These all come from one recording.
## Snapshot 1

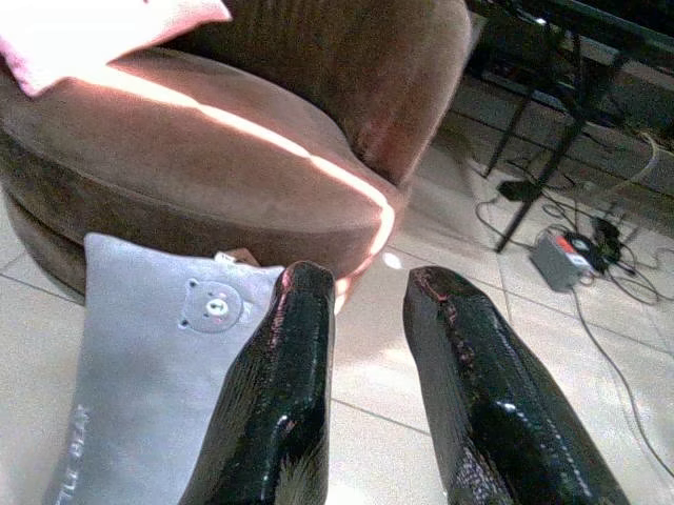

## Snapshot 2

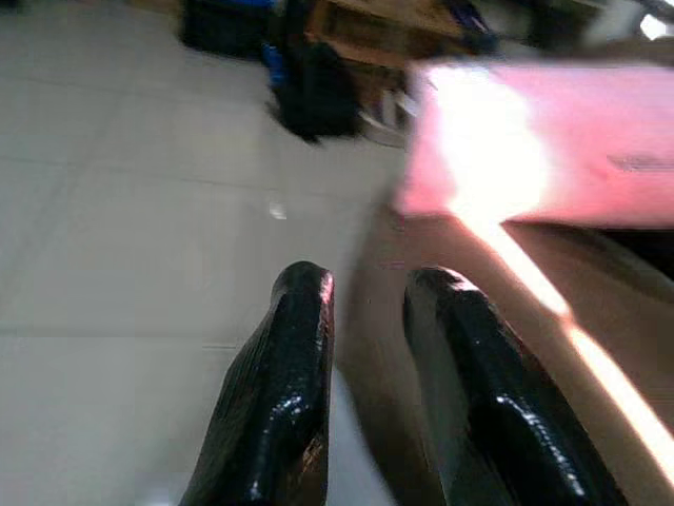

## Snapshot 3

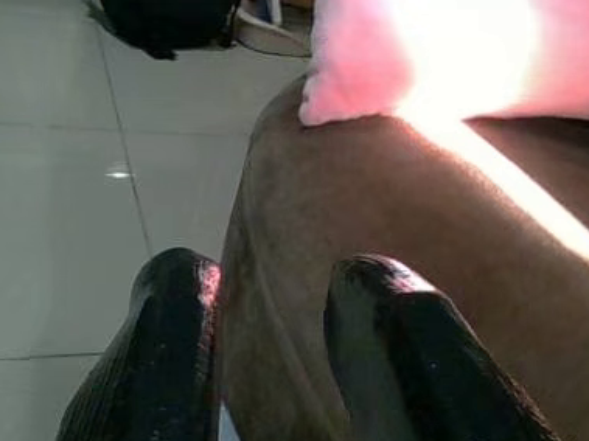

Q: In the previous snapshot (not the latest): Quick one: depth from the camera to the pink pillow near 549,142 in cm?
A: Its depth is about 52 cm.
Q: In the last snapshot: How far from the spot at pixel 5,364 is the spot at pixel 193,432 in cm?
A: About 76 cm apart.
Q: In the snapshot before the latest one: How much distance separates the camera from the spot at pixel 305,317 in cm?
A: Looks like 7 cm.
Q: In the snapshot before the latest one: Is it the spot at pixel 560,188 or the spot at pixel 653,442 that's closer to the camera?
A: The closer one is the spot at pixel 653,442.
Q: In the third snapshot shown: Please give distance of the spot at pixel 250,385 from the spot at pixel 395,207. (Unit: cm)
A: Roughly 14 cm in a straight line.
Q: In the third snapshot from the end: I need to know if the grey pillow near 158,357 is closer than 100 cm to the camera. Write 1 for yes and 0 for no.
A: 1
